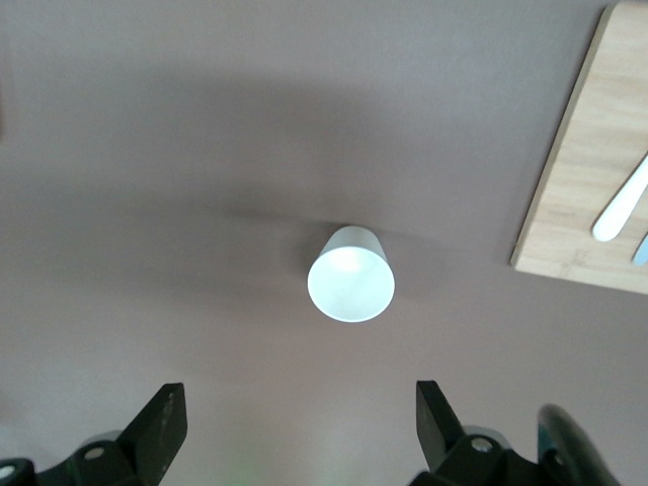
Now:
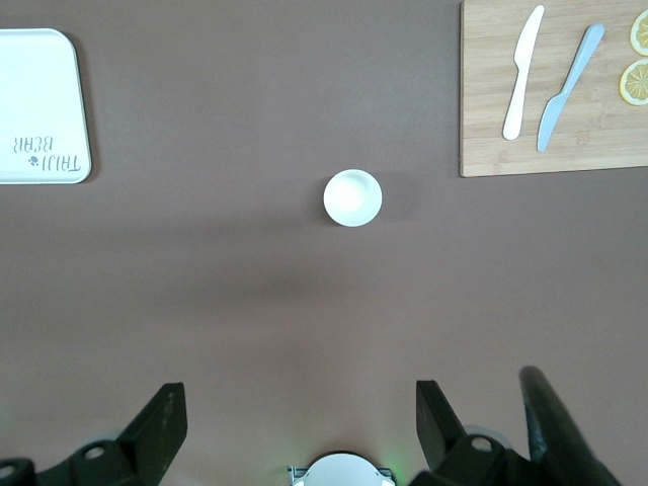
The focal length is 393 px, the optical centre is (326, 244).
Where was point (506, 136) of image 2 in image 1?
[596, 234]
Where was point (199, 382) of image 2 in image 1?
[121, 413]
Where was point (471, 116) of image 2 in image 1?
[555, 193]
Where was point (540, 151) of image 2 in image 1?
[635, 263]
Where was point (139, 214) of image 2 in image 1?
[56, 209]
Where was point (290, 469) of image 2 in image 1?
out of view
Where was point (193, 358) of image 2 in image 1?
[116, 389]
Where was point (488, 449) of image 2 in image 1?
on the gripper
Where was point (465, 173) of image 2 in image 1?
[518, 266]
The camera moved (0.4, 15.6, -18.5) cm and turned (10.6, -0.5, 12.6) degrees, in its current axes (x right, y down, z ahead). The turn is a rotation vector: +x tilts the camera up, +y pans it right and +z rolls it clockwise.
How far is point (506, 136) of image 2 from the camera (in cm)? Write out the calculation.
Same point in image 1: (596, 234)
Lens distortion: small
Corrected for the turn = (596, 234) rotated by (-10.6, 0.5, -12.6) degrees = (600, 247)
Shift in y = 247 − 136 = 111 px
Pixels from centre = 247 − 244 = 3 px
Depth = (focal length × move down − pixels from centre × move ahead) / shift = (393 × 15.6 − 3 × (-18.5)) / 111 = (6130.8 − (-55.5)) / 111 = 6186.3 / 111 = 55.7 cm
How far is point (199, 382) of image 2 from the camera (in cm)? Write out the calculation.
Same point in image 1: (121, 413)
Lens distortion: small
Corrected for the turn = (121, 413) rotated by (-10.6, 0.5, -12.6) degrees = (156, 554)
Shift in y = 554 − 382 = 172 px
Pixels from centre = 554 − 244 = 310 px
Depth = (focal length × move down − pixels from centre × move ahead) / shift = (393 × 15.6 − 310 × (-18.5)) / 172 = (6130.8 − (-5735)) / 172 = 11865.8 / 172 = 69.0 cm
